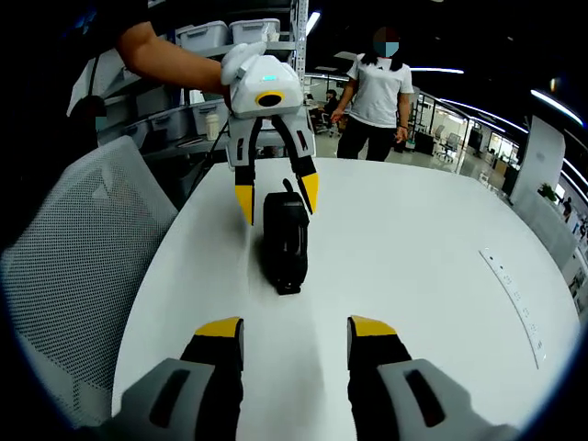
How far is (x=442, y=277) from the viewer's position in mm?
219

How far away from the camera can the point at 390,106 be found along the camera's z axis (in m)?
1.056

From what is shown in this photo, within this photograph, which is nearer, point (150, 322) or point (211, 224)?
point (150, 322)

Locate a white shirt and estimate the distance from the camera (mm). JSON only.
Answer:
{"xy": [376, 91], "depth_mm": 1014}

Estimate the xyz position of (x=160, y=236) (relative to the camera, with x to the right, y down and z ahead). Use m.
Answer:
(-0.247, 0.018, 0.286)

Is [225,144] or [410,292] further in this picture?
[225,144]

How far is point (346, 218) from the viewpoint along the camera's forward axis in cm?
32.6

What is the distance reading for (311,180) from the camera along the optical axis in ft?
0.736

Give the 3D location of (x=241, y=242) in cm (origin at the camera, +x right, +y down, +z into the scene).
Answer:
(-8.1, 2.2, 27.0)

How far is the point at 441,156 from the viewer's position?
382.5 cm

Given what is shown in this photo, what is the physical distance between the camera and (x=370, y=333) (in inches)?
3.30

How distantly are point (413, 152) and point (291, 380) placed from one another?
490.0 centimetres

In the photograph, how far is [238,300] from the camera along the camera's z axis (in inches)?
7.70

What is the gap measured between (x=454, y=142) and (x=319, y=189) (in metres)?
5.800

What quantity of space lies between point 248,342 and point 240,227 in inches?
7.16

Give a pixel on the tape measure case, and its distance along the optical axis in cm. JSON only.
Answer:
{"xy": [286, 235], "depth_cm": 18.9}

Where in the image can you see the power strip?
(517, 303)

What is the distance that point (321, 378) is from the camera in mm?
133

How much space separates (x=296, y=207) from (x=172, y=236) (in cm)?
22.3

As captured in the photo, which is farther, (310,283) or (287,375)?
(310,283)
